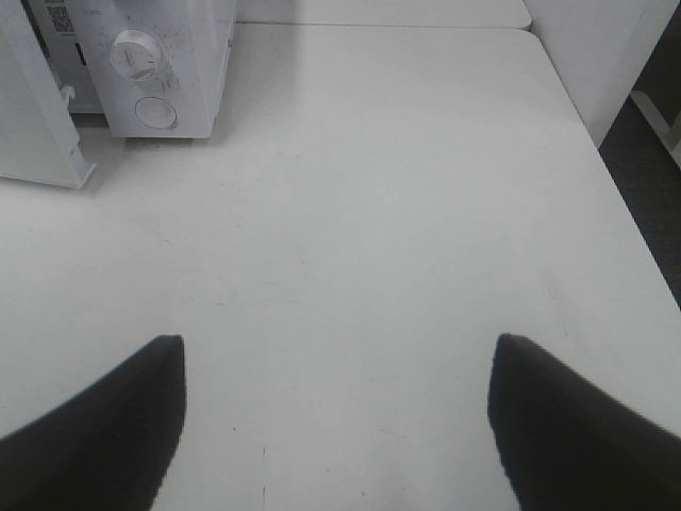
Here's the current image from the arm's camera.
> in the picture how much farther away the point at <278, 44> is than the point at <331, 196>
16.3 centimeters
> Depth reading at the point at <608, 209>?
48.7 centimeters
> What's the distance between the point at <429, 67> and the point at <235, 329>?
40.0 centimeters
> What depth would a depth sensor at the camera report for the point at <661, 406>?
36.5 centimeters
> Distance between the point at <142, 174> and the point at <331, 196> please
17.7 centimeters
